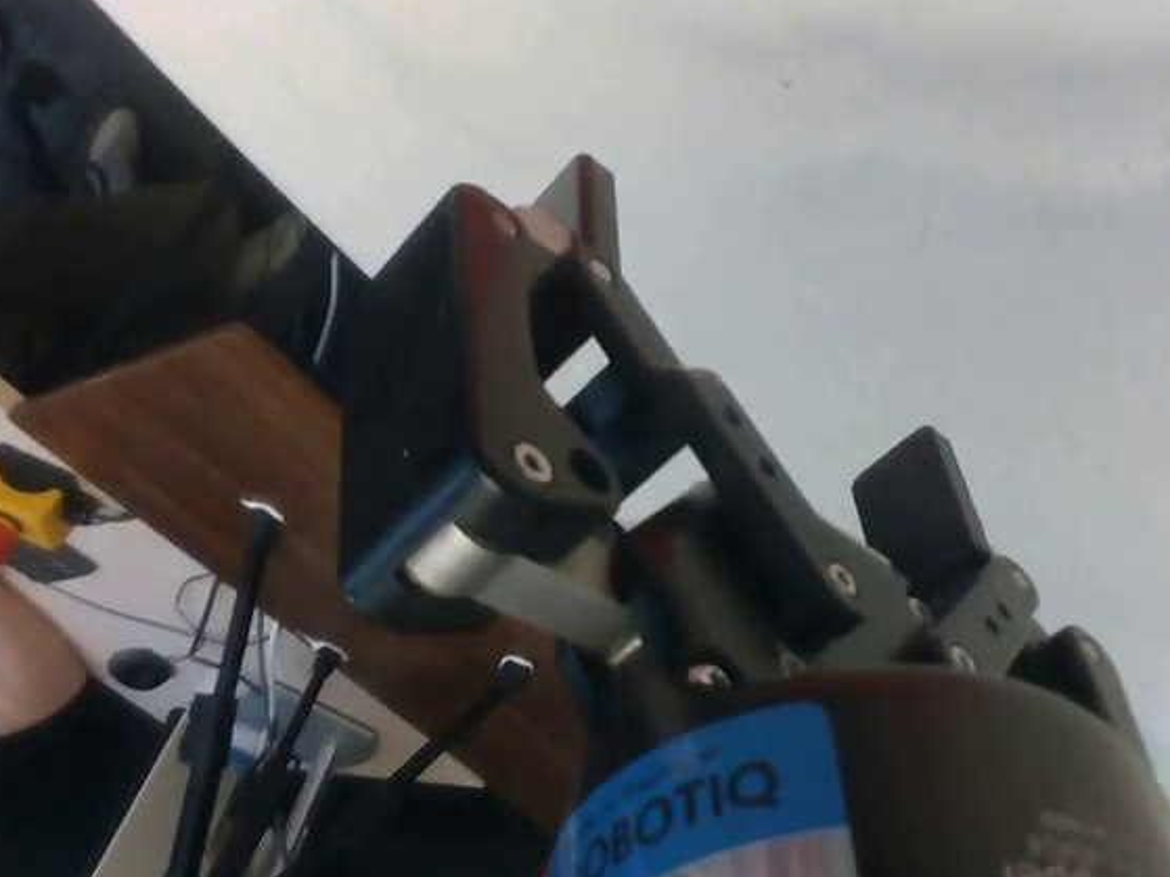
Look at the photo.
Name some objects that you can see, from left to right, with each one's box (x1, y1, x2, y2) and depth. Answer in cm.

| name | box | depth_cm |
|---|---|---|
| brown wooden board | [13, 324, 582, 829] | 99.8 |
| shoe | [86, 107, 140, 199] | 185.1 |
| black computer mouse | [107, 647, 176, 691] | 162.2 |

